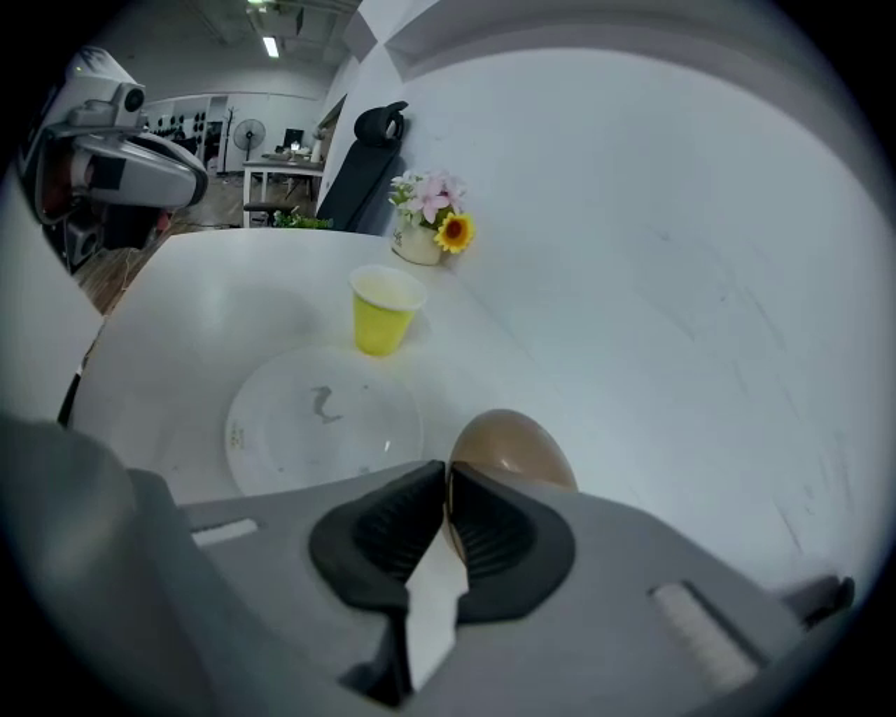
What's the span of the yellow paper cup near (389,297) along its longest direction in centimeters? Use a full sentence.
The estimated length of the yellow paper cup near (389,297) is 8.9 centimeters.

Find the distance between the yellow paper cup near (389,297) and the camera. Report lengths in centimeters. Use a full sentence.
Looking through the camera, the yellow paper cup near (389,297) is about 20.4 centimeters away.

